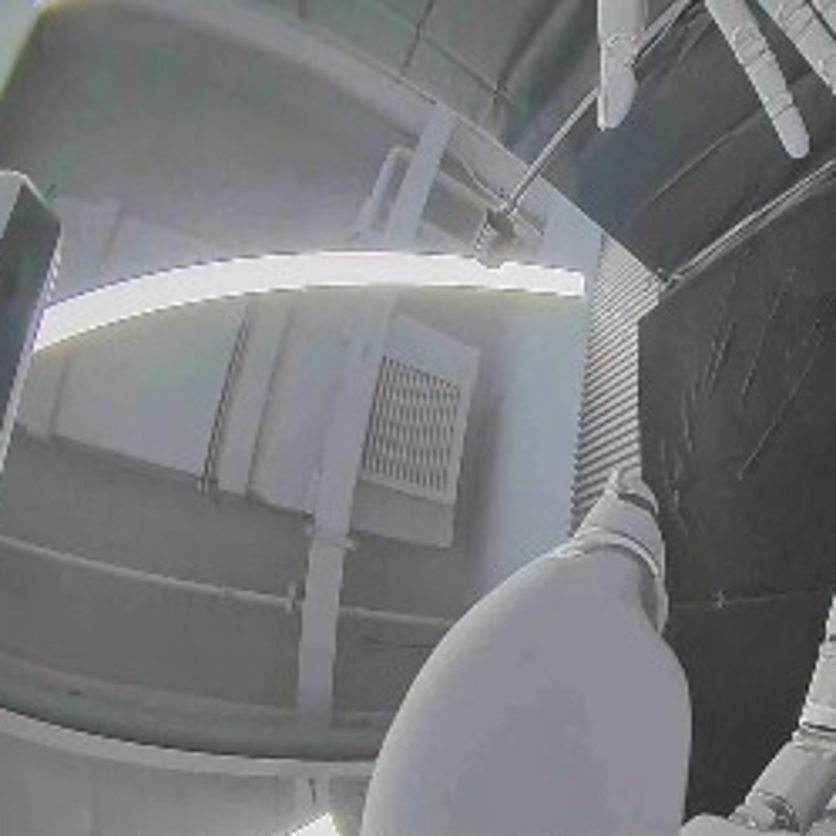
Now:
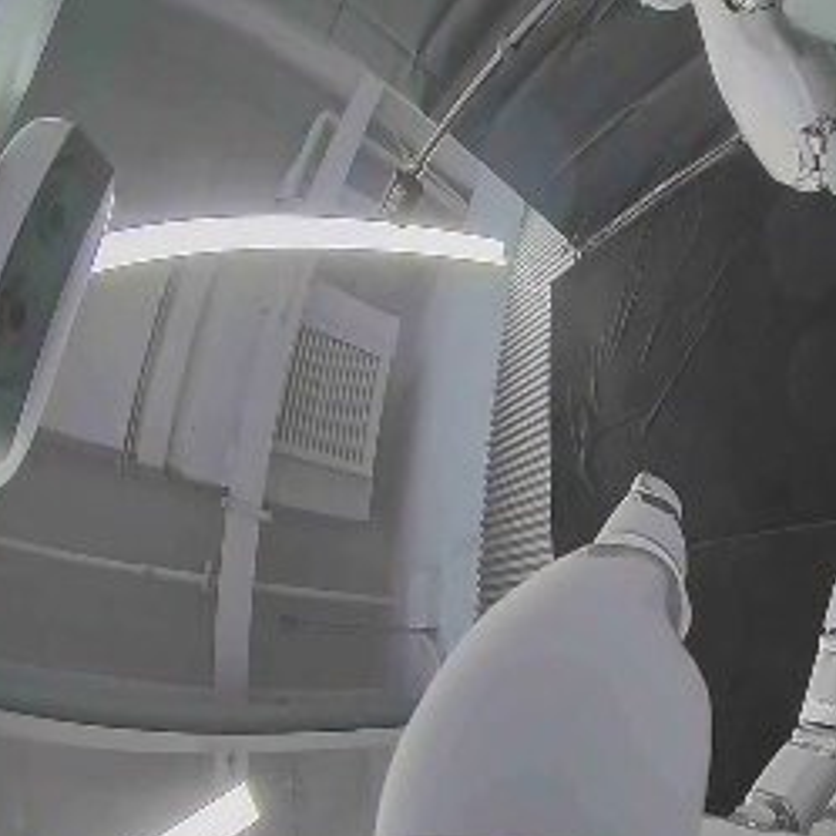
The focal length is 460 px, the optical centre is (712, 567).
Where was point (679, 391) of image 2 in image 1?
[781, 434]
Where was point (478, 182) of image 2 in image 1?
[554, 214]
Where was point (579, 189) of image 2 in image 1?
[665, 224]
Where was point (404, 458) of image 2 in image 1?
[486, 488]
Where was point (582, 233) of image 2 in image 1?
[667, 267]
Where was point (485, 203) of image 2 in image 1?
[563, 235]
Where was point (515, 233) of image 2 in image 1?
[595, 265]
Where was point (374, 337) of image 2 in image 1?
[455, 369]
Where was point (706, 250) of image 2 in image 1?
[805, 287]
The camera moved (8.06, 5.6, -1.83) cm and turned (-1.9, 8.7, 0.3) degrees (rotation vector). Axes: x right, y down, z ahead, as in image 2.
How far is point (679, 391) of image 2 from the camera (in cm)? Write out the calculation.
Match in image 1: (781, 434)
Lens distortion: too large to triangulate
Estimated depth ≈ 109.6 cm
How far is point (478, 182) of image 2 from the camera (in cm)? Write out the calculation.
Match in image 1: (554, 214)
Lens distortion: too large to triangulate
Estimated depth ≈ 208.9 cm
